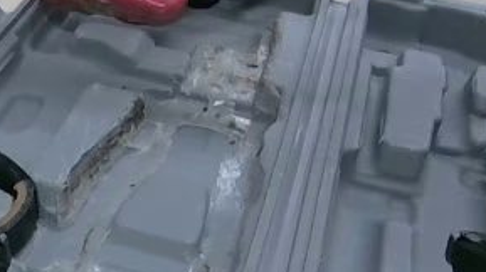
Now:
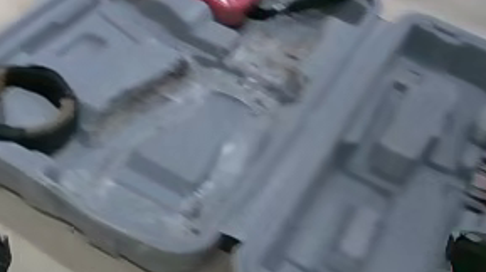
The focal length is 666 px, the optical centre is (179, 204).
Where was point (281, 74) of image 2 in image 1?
[248, 89]
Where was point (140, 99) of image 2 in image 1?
[102, 159]
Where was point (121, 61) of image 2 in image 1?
[68, 118]
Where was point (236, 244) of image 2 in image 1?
out of view
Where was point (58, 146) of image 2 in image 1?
[23, 241]
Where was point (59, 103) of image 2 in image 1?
[13, 189]
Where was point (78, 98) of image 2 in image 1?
[32, 177]
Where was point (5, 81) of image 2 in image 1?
out of view
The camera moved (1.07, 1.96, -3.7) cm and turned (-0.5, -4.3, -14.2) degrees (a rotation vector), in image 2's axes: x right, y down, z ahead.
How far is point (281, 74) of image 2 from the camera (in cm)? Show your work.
In image 1: (248, 89)
Lens distortion: small
With the camera's turn undone = (248, 89) rotated by (0.5, 4.3, 14.2) degrees = (326, 109)
Parallax in x = 326 − 281 = 45 px
Pixels from centre = 326 − 179 = 147 px
Depth = (focal length × move right − pixels from centre × move ahead) / parallax = (666 × 1.07 − 147 × (-3.7)) / 45 = (712.62 − (-543.9)) / 45 = 1256.52 / 45 = 27.9 cm
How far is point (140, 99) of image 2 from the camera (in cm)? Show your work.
In image 1: (102, 159)
Lens distortion: small
With the camera's turn undone = (102, 159) rotated by (0.5, 4.3, 14.2) degrees = (166, 142)
Parallax in y = 142 − 99 = 43 px
Pixels from centre = 142 − 204 = -62 px
Depth = (focal length × move down − pixels from centre × move ahead) / parallax = (666 × 1.96 − (-62) × (-3.7)) / 43 = (1305.36 − 229.4) / 43 = 1075.96 / 43 = 25.0 cm
